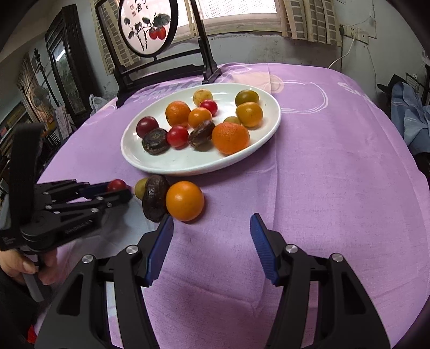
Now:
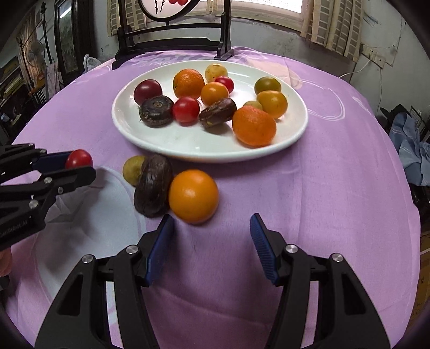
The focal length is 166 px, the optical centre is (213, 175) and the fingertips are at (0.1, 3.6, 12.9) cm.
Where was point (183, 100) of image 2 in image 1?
[174, 129]
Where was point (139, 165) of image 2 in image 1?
[144, 184]
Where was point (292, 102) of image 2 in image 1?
[270, 107]
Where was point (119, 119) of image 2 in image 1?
[127, 154]
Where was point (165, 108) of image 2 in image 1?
[161, 138]
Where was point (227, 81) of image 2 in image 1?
[210, 103]
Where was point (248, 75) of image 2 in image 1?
[230, 91]
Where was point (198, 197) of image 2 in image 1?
[184, 200]
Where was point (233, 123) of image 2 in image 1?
[212, 139]
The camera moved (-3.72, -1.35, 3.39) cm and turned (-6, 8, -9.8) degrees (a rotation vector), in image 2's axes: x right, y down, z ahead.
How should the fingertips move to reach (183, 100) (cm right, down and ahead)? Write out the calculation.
Same point in image 1: (174, 129)
Lens distortion: small
With the camera's turn undone = (174, 129) rotated by (6, -8, 9.8) degrees = (157, 99)
Disparity in x = 157 - 183 = -26 px
Pixels from centre = 157 - 213 = -56 px
Depth = (focal length · move right - pixels from centre · move ahead) / disparity = (166 · (-3.72) - (-56) · 3.39) / (-26) = (-617.52 - (-189.84)) / (-26) = -427.68 / (-26) = 16.4 cm
Right of the camera ≈ -3.2 cm
Down from the camera ≈ -8.2 cm
From the fingertips = (right, down, depth) - fingertips = (-3.2, -8.2, 16.4) - (0.1, 3.6, 12.9) = (-3.3, -11.8, 3.5) cm
Is that point where the fingertips would close? no
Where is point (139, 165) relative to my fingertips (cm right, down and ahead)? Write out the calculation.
Same point in image 1: (144, 184)
Lens distortion: small
With the camera's turn undone = (144, 184) rotated by (6, -8, 9.8) degrees = (116, 152)
Disparity in x = 116 - 139 = -23 px
Pixels from centre = 116 - 213 = -97 px
Depth = (focal length · move right - pixels from centre · move ahead) / disparity = (166 · (-3.72) - (-97) · 3.39) / (-23) = (-617.52 - (-328.83)) / (-23) = -288.69 / (-23) = 12.6 cm
Right of the camera ≈ -6.1 cm
Down from the camera ≈ -0.8 cm
From the fingertips = (right, down, depth) - fingertips = (-6.1, -0.8, 12.6) - (0.1, 3.6, 12.9) = (-6.2, -4.4, -0.3) cm
Is that point where the fingertips would close? no
